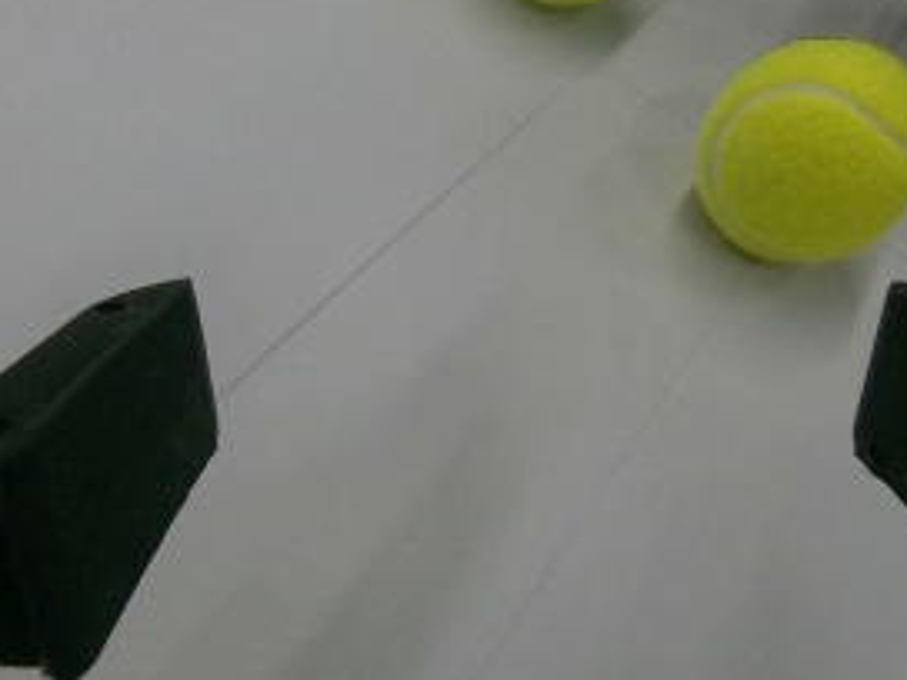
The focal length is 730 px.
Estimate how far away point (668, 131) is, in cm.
26.9
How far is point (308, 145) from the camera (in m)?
0.230
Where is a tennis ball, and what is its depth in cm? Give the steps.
Location: (815, 128)
Edge pixels: (813, 41), (813, 261)
Apparent span = 261 − 41 = 220 px
Actual span ≈ 6.2 cm
Distance from the camera = focal length × actual span / apparent span = 730 × 6.2 / 220 = 20.6 cm
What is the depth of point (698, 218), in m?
0.249
